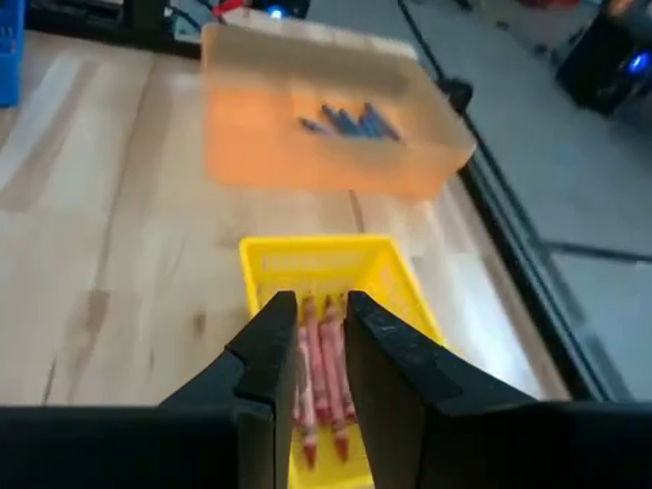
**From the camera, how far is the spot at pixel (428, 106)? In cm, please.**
50.0 centimetres

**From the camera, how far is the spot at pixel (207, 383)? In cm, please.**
6.2 centimetres

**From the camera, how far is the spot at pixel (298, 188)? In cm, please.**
41.4 centimetres

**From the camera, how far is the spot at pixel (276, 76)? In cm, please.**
51.6 centimetres

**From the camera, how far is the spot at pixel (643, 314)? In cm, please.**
184.5 centimetres

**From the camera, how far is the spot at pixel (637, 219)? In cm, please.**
234.7 centimetres

